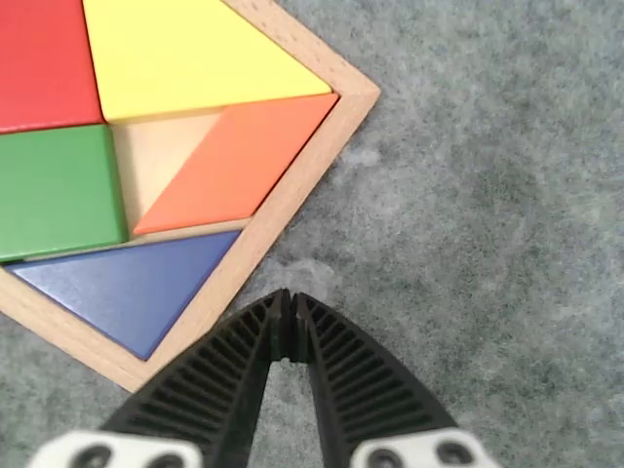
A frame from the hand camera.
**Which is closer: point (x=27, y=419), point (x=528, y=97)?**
point (x=27, y=419)

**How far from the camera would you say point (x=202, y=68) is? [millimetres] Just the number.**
137

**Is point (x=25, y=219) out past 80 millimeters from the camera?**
Yep.

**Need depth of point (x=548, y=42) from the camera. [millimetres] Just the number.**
164

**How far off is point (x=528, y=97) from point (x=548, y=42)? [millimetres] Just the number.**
22

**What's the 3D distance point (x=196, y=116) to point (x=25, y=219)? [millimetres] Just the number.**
58

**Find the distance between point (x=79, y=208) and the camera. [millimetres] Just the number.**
131

